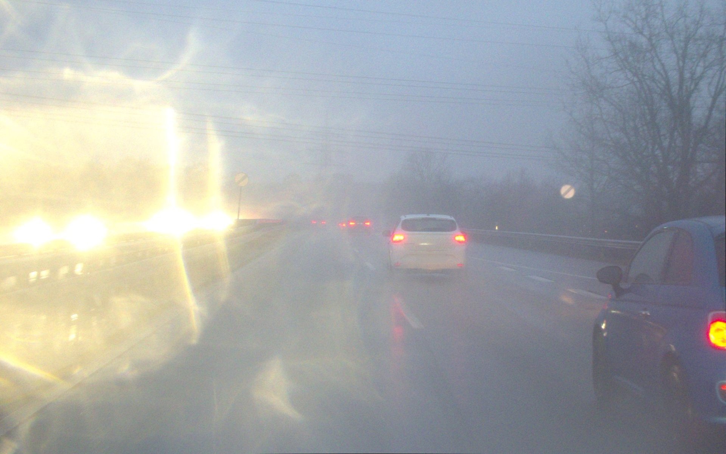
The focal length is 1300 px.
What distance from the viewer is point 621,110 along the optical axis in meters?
53.7

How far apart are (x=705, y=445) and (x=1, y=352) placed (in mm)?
8561

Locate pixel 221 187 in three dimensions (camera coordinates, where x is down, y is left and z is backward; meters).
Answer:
(-1.41, 5.73, -53.40)

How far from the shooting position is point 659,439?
22.2 feet

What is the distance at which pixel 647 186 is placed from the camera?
5358cm

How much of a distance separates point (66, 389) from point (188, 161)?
42.5 meters

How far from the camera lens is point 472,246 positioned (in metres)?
27.2

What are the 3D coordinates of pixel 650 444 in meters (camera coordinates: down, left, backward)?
(1.14, -1.50, -6.72)

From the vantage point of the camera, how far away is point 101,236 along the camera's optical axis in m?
38.8

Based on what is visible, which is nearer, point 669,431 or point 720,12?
point 669,431

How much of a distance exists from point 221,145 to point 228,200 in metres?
2.29

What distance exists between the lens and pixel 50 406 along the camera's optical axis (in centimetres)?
999

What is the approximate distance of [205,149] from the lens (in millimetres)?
53343

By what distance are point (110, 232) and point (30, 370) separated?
27.2m

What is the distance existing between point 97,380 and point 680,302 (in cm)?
640

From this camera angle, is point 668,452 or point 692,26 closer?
point 668,452

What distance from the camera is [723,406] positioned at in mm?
6793

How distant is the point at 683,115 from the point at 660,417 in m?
21.0

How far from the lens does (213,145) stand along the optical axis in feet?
175

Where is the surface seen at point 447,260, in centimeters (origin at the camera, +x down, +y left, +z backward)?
(78, -181, -2717)

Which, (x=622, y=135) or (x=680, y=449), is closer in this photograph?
(x=680, y=449)

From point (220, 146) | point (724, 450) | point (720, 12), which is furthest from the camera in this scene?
point (220, 146)

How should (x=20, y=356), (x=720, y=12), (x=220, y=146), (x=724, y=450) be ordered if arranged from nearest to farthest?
(x=724, y=450), (x=20, y=356), (x=720, y=12), (x=220, y=146)
